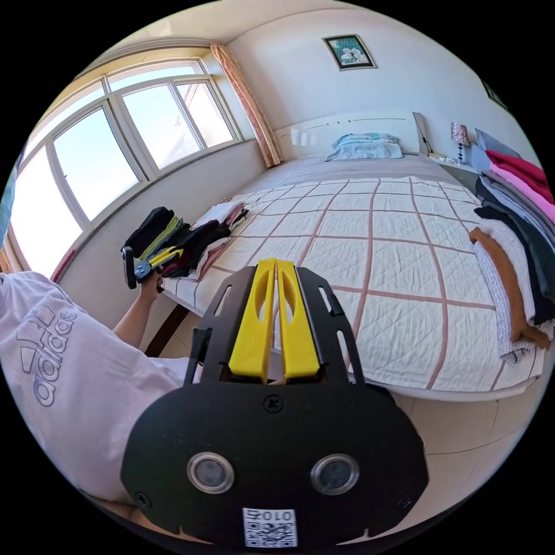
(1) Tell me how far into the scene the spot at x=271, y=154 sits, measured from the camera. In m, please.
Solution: 1.852
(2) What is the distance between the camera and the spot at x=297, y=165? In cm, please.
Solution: 165.4
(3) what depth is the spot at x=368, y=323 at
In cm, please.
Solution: 30.5
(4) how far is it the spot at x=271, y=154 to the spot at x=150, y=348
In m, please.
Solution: 2.817
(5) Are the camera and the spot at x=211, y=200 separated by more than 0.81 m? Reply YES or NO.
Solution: YES
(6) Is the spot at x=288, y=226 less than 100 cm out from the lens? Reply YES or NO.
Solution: YES
